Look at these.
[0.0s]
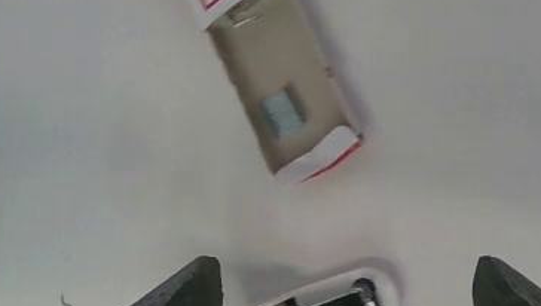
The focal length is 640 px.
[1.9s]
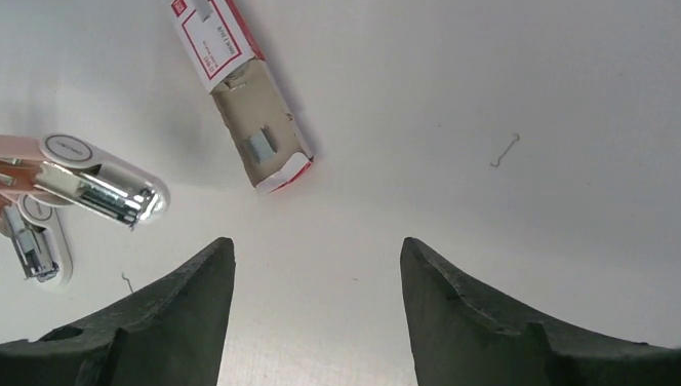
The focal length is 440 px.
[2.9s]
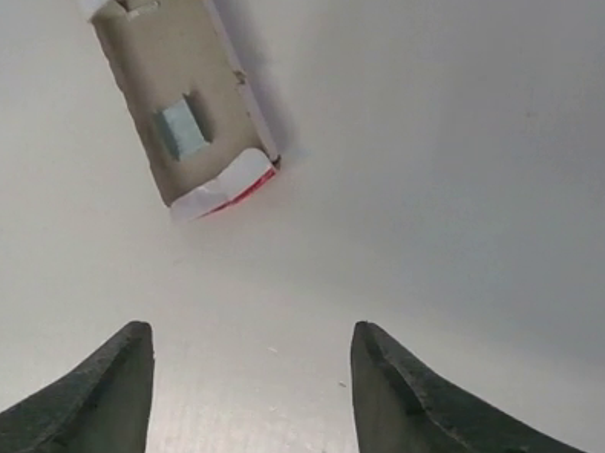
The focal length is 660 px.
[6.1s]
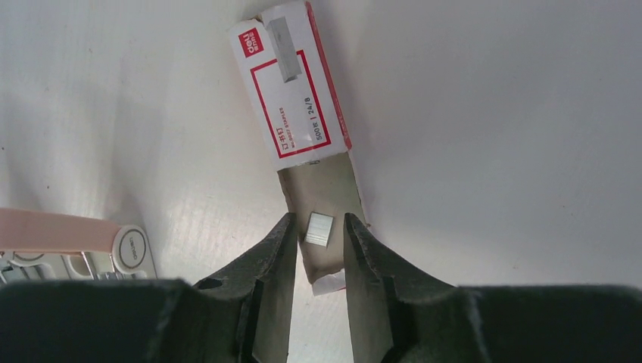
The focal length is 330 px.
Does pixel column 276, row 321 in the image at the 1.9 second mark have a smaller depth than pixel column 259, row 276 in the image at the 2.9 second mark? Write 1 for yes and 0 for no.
0

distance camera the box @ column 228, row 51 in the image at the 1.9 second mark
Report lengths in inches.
9.9

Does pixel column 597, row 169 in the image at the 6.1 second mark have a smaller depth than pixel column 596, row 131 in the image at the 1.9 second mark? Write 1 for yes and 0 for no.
1

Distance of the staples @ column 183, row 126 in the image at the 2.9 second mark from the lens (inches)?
8.2

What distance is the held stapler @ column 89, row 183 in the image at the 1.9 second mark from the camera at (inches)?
8.0

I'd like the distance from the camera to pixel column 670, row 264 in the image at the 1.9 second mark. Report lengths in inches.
8.3

